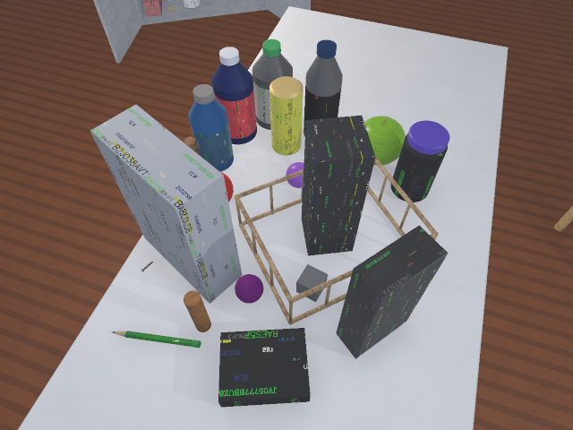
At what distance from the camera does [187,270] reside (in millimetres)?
575

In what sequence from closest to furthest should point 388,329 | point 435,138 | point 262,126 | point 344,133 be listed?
point 344,133
point 388,329
point 435,138
point 262,126

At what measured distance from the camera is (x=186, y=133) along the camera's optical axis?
1.720 m

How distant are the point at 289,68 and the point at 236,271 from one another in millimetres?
356

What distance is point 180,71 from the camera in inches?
76.63

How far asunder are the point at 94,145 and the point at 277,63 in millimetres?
1221

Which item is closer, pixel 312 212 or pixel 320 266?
pixel 312 212

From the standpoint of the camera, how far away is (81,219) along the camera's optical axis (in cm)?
147.9

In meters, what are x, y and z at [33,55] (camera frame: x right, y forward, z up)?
(-1.186, 2.017, 0.749)

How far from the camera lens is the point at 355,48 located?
0.949m

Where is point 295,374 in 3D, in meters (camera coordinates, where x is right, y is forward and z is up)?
(0.010, 0.522, -0.193)

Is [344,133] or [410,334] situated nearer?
[344,133]

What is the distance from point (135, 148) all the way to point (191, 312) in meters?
0.205

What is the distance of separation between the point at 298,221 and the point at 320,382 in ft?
0.812

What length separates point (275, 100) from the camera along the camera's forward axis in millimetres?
669

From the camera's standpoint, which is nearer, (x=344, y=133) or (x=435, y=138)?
(x=344, y=133)

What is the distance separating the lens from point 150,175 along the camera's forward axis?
443 millimetres

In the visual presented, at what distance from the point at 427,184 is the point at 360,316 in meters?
0.284

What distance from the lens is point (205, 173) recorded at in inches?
17.50

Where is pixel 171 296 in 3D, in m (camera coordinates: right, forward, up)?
(-0.163, 0.611, -0.116)

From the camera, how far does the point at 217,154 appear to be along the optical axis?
71.0 cm

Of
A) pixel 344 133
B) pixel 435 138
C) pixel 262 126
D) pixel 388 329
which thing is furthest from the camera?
pixel 262 126

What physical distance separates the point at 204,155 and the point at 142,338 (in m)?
0.303
